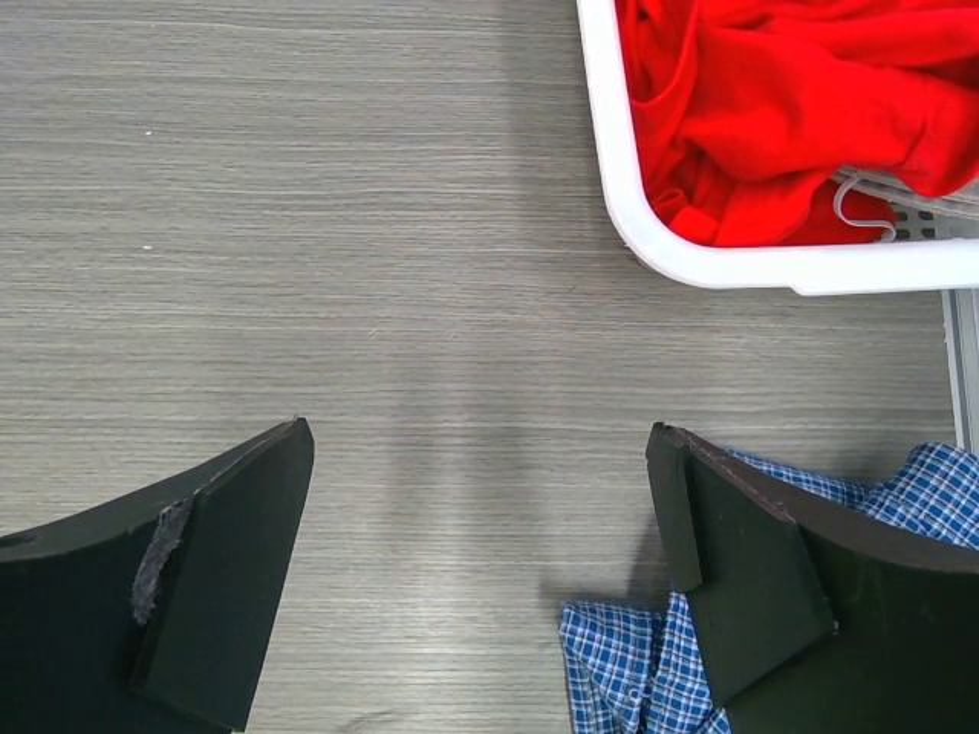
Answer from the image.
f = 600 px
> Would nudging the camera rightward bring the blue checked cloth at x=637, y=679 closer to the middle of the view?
yes
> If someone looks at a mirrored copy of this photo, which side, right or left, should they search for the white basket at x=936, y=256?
left
